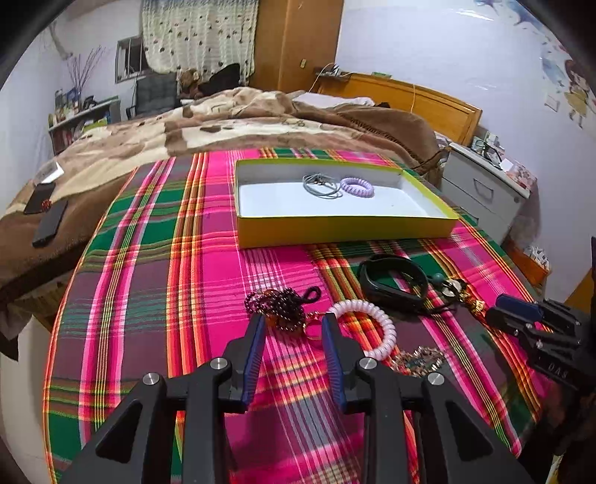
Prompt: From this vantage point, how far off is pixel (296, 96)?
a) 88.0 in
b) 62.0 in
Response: b

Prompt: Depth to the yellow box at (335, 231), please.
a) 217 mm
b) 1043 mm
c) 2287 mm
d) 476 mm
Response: a

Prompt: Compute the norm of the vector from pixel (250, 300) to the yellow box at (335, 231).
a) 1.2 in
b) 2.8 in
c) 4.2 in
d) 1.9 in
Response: c

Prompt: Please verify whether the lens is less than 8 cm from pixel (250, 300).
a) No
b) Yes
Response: a

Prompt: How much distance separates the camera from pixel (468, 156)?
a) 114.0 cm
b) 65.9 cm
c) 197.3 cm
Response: b

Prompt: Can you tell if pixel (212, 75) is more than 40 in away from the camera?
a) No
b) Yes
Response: b

